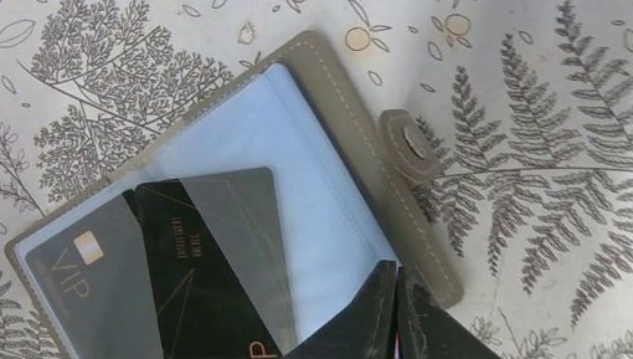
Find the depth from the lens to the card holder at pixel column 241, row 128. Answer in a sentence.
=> The camera is separated from the card holder at pixel column 241, row 128 by 18.6 cm.
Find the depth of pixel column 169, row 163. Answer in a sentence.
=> The camera is separated from pixel column 169, row 163 by 20.0 cm.
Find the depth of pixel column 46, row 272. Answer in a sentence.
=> The camera is separated from pixel column 46, row 272 by 21.9 cm.
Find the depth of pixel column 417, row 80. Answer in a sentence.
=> The camera is separated from pixel column 417, row 80 by 17.7 cm.
